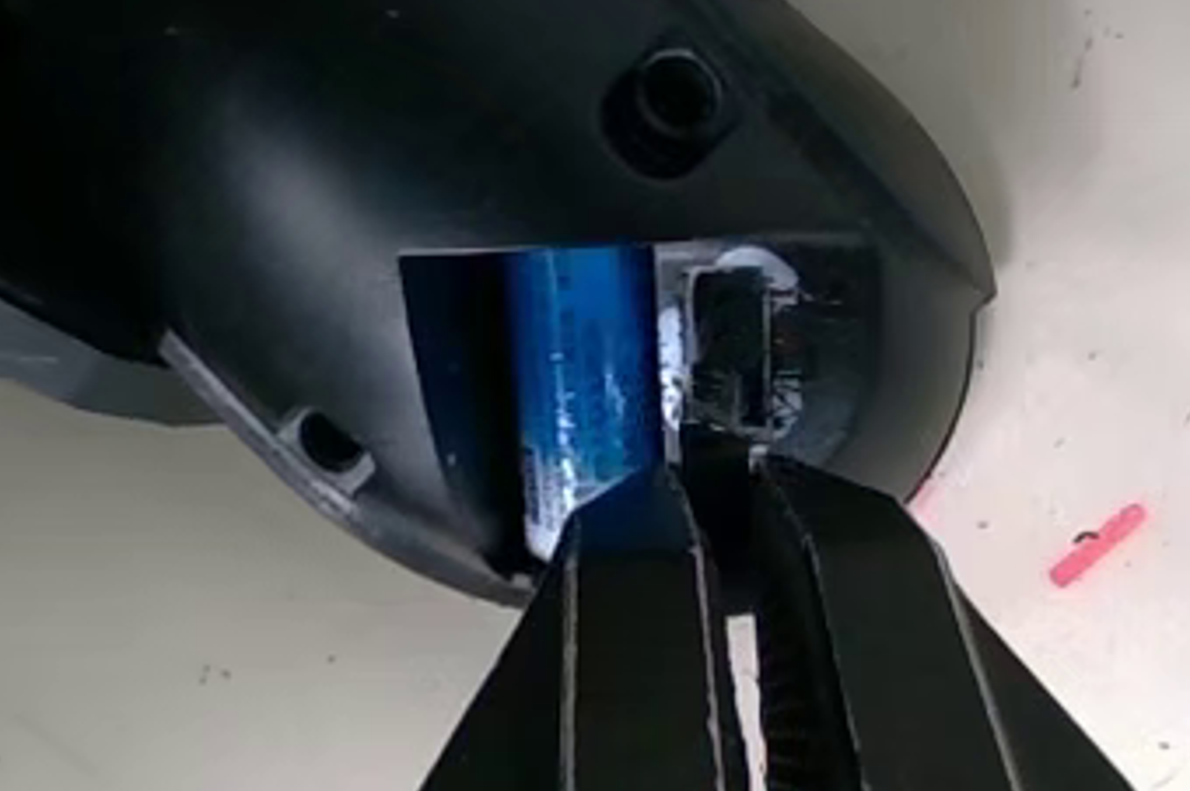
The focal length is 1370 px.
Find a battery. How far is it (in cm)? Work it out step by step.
Position in the image: (586, 323)
Edge pixels: (518, 405), (654, 398)
Size in the image = sqrt((654 - 518)^2 + (405 - 398)^2) = 136 px
True size ≈ 1.2 cm
Distance = focal length * true size / size in the image = 1370 * 1.2 / 136 = 12.1 cm
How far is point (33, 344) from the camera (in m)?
0.116
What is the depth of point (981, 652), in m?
0.073
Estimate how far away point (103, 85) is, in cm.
11.0
